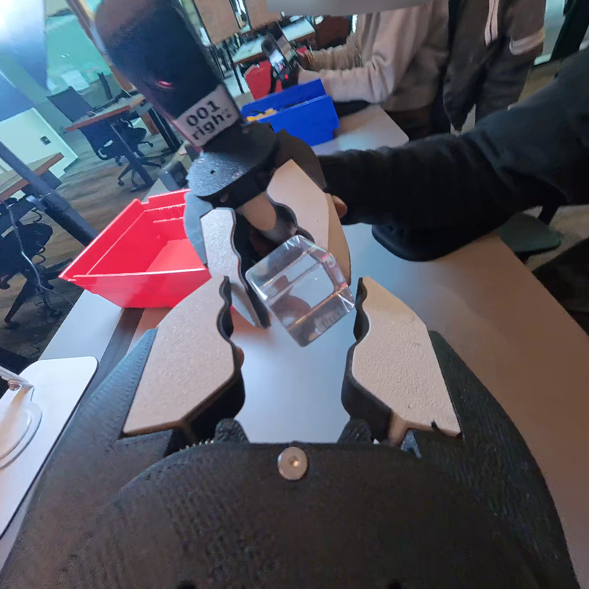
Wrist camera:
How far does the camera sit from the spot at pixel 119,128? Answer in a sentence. It's 285.6cm away.
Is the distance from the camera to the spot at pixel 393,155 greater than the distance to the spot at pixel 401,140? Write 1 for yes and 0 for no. 0
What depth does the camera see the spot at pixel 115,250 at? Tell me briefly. Roughly 45.7cm from the viewpoint.
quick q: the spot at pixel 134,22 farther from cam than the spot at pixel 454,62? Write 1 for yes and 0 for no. 0
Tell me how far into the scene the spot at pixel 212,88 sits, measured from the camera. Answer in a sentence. Its depth is about 15.3cm.
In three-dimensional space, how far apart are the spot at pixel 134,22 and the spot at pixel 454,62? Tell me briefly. Best guess: 103.7cm.
